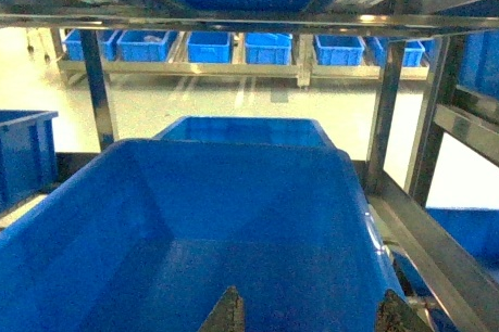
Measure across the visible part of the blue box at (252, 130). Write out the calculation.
Physical size: about 33.5 cm
Opposite edges: (167, 127), (325, 133)
Size in the image = sqrt((325 - 167)^2 + (133 - 127)^2) = 158 px
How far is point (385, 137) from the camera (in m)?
1.03
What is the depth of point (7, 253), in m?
0.36
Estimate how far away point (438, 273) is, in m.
0.70
